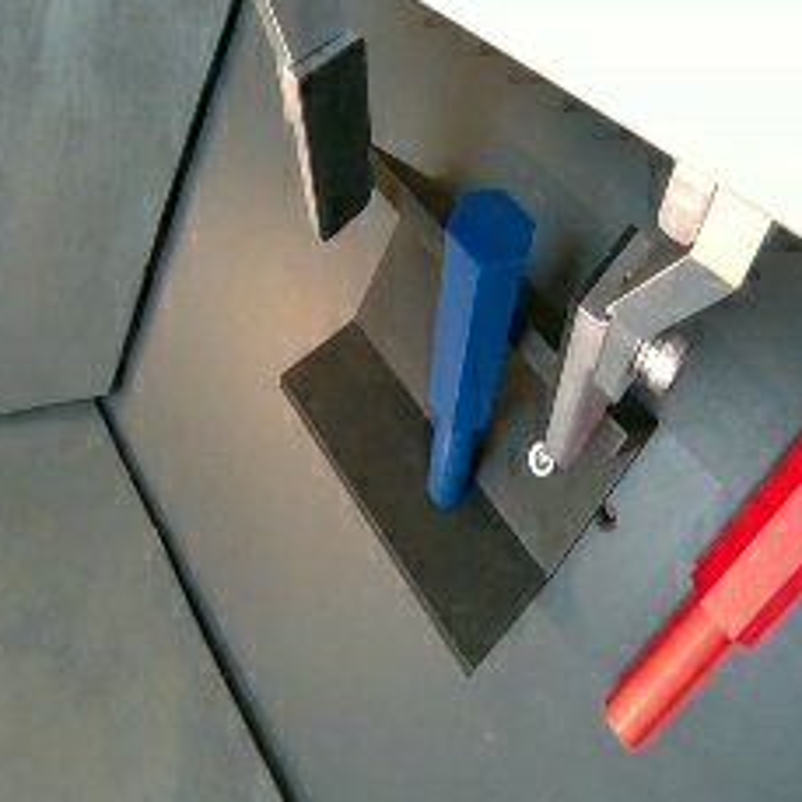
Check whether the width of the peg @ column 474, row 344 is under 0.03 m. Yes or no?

Yes

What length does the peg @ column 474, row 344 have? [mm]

Roughly 98 mm

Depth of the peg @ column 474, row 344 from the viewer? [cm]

Roughly 14.6 cm

